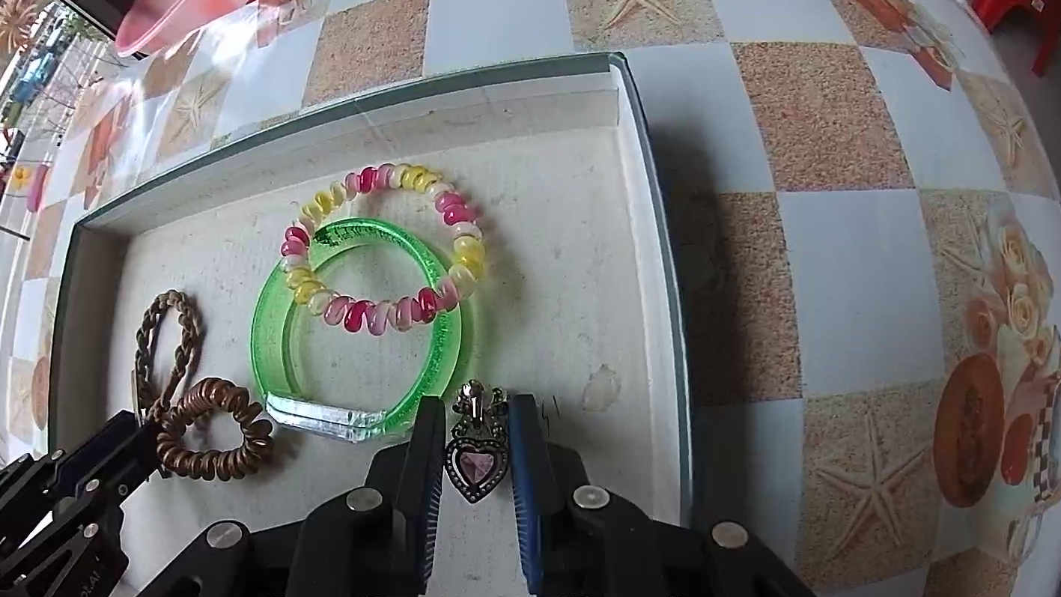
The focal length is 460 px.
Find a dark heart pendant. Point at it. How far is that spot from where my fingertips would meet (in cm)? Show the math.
Where the fingertips would meet: at (476, 423), depth ≈ 12.9 cm
Dark heart pendant: at (476, 463), depth ≈ 12.3 cm
Ahead = object depth - fingertip depth = 12.3 - 12.9 = -0.6 cm
Right of the fingertips ≈ 0.0 cm
Down from the fingertips ≈ 1.0 cm
Straight-line distance = sqrt(ahead^2 + right^2 + down^2) = sqrt((-0.6)^2 + 0.0^2 + 1.0^2) = 1.2 cm
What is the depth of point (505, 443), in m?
0.124
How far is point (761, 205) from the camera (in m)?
0.125
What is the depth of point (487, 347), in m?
0.138
